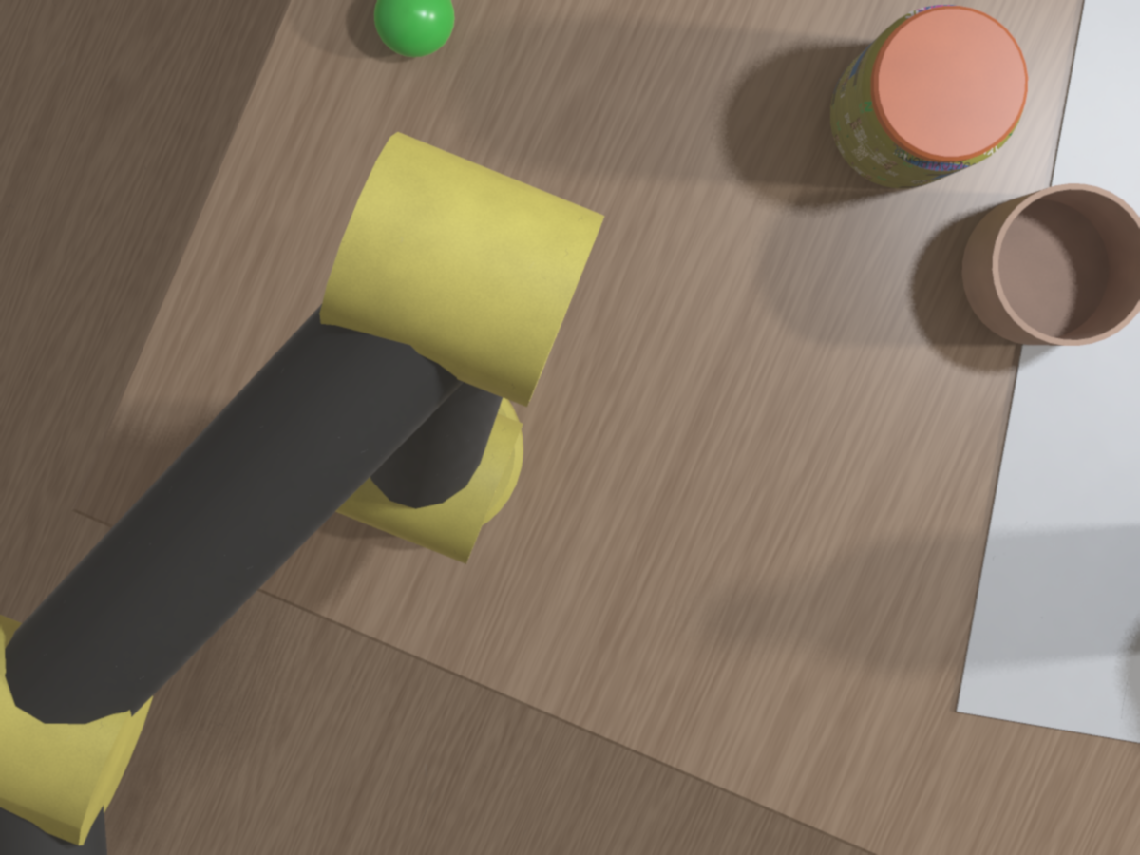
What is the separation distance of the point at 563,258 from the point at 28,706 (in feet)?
0.91

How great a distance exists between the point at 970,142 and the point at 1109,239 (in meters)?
0.17

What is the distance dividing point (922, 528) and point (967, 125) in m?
0.25

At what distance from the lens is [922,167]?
1.02m

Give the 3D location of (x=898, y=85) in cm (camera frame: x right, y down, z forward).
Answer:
(15.6, -16.3, 100.3)

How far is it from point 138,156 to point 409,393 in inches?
47.63

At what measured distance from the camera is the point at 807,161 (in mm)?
1151

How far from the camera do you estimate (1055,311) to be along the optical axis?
3.767 ft

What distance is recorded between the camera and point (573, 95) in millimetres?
1149

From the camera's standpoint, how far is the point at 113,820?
1.91 m

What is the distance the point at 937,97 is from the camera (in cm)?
100.3

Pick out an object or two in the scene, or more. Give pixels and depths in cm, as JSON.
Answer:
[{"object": "ball", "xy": [414, 25], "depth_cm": 110.6}]

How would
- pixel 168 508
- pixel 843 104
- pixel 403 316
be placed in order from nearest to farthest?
pixel 403 316, pixel 168 508, pixel 843 104

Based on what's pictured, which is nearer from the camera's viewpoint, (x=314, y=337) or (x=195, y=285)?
(x=314, y=337)

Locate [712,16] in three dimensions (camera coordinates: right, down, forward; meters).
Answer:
(0.077, -0.224, 1.148)

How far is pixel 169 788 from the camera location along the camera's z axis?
1905 millimetres

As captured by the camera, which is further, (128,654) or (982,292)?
(982,292)

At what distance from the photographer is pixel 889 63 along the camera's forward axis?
100.2 centimetres
